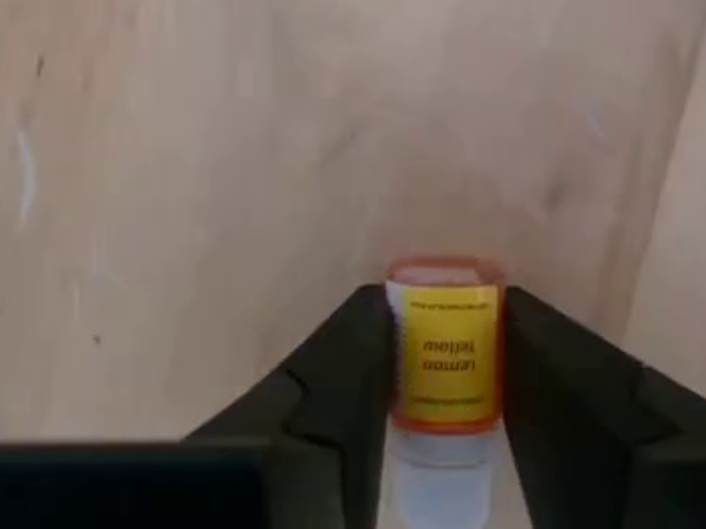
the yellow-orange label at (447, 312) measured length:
2.0 centimeters
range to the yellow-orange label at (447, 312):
9.2 centimeters
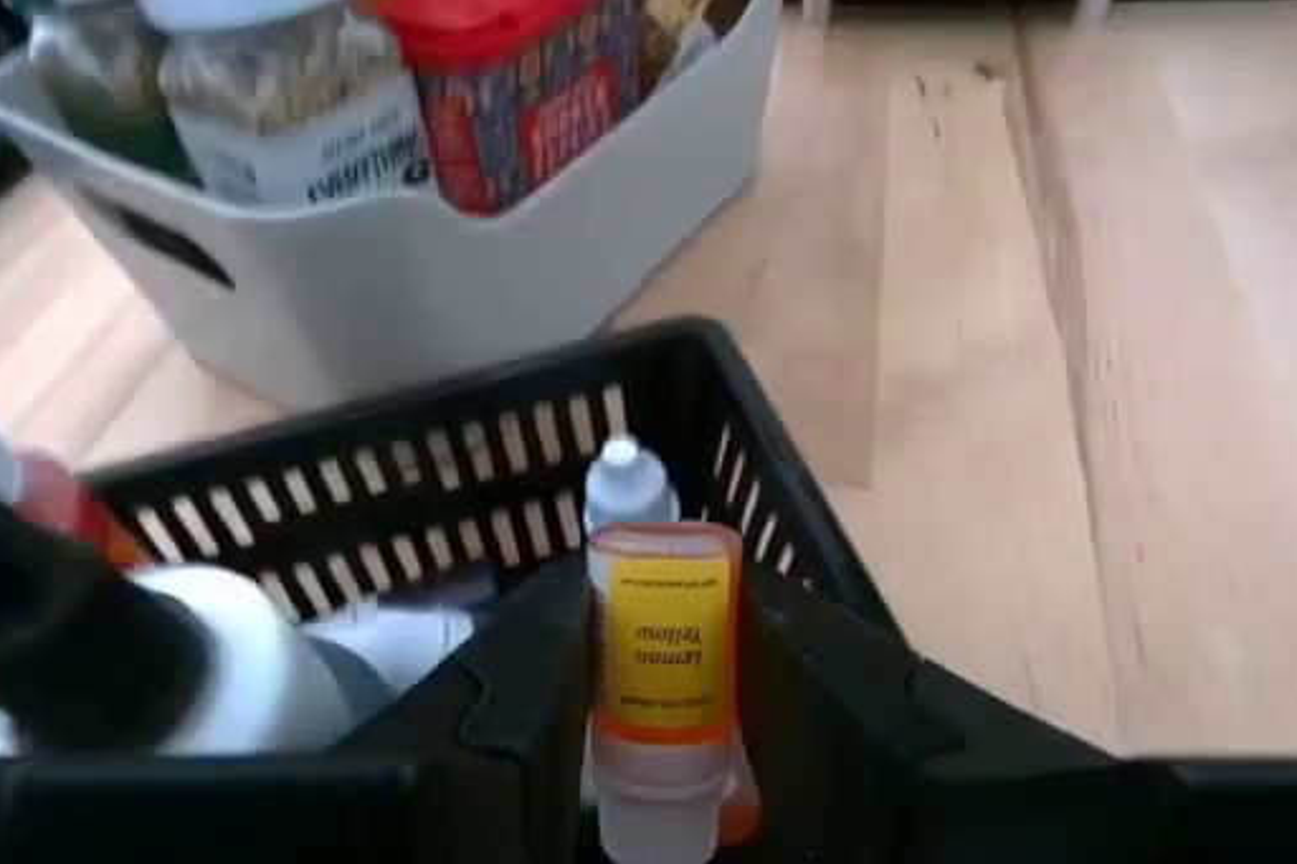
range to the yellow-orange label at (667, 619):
9.2 centimeters
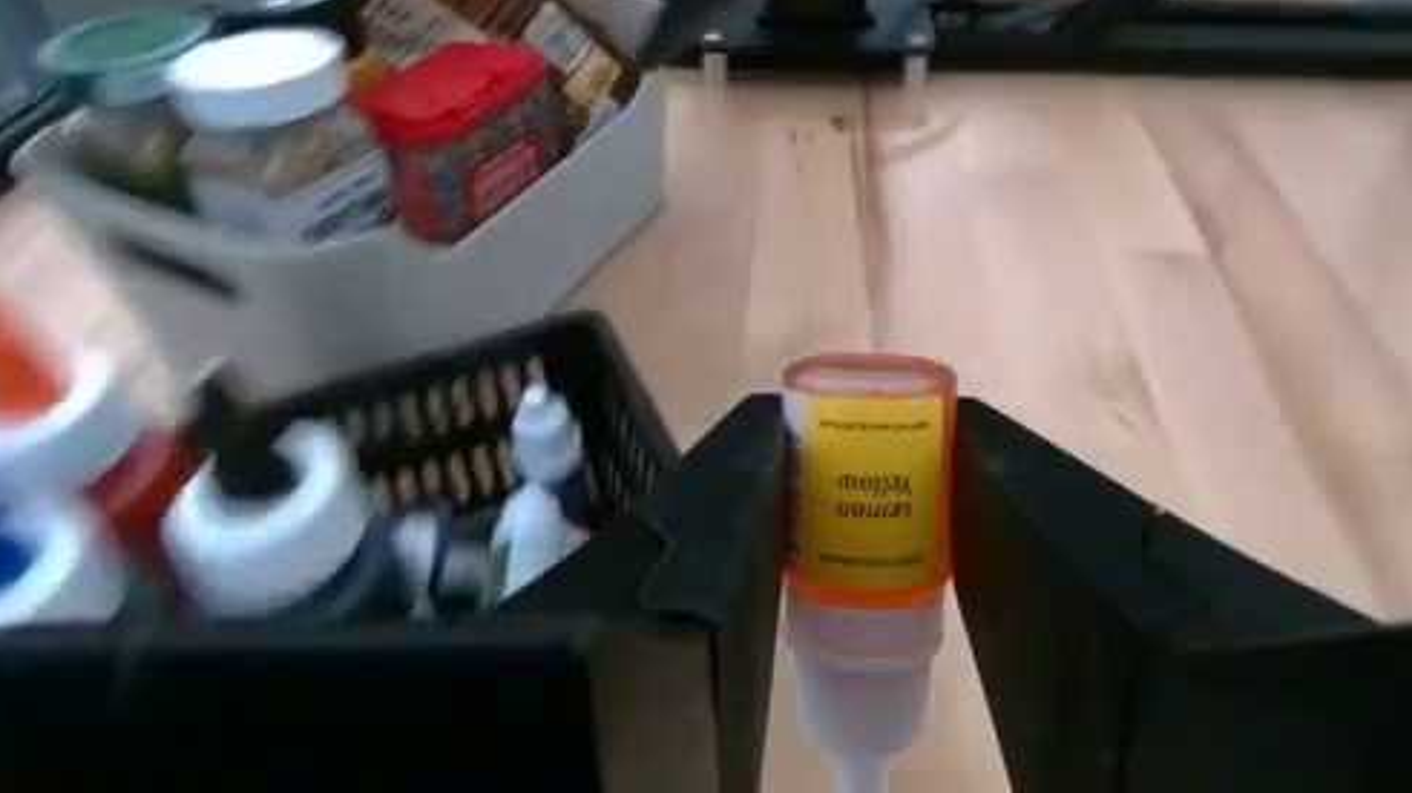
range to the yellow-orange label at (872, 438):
9.2 centimeters
